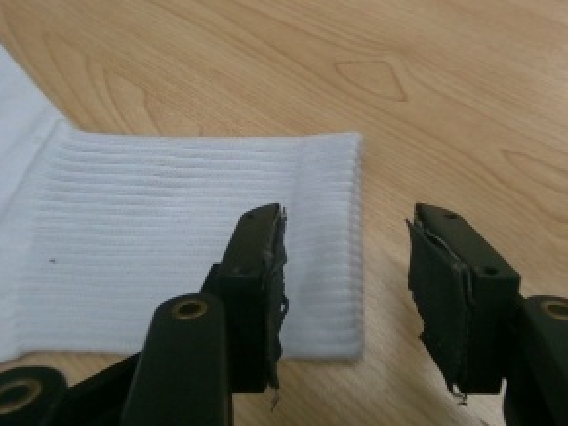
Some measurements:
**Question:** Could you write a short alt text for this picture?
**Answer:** A black robotic gripper hovers open over the edge of a pale ribbed piece of fabric on a wood-grain surface.

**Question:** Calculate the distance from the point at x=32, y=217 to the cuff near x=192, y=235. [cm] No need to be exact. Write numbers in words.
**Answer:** six centimetres

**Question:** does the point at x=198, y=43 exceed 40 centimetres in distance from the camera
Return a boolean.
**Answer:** false

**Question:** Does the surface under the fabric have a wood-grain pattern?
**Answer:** Yes, it does.

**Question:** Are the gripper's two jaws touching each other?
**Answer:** No, they're apart.

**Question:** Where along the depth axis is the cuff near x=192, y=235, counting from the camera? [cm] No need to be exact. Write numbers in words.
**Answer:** fourteen centimetres

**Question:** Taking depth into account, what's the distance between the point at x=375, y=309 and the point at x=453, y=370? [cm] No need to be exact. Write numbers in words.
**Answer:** five centimetres

